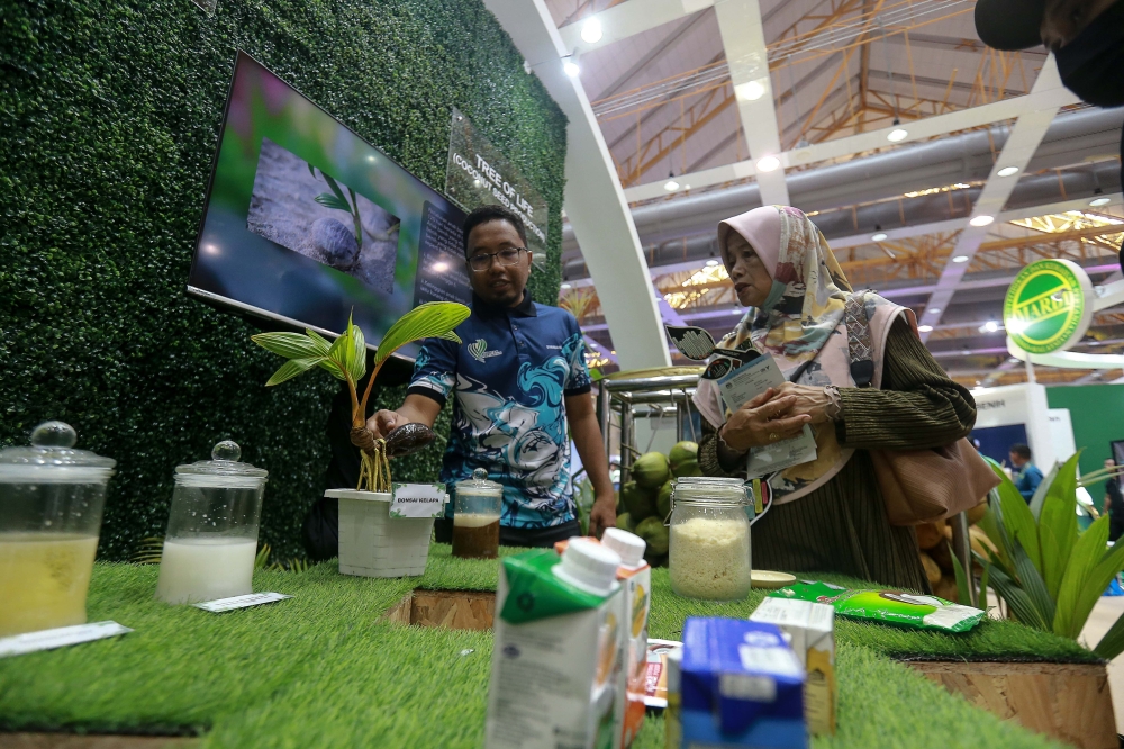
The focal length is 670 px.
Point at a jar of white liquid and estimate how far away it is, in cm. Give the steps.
Pixel: (211, 529)
Edges: (192, 602), (234, 442)
Span in pixels = √((234 − 192)² + (602 − 442)²) = 165 px
Actual span ≈ 23.1 cm
Distance = focal length × actual span ÷ span in pixels = 670 × 23.1 ÷ 165 = 93.8 cm
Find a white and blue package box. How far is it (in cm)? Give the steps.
Pixel: (740, 686)
Edges: (691, 617), (783, 748)
Span in pixels = √((783 − 691)² + (748 − 617)²) = 160 px
Actual span ≈ 11.1 cm
Distance = focal length × actual span ÷ span in pixels = 670 × 11.1 ÷ 160 = 46.5 cm
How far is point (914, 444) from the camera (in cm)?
139.1
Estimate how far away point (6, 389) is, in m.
1.276
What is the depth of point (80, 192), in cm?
140.4
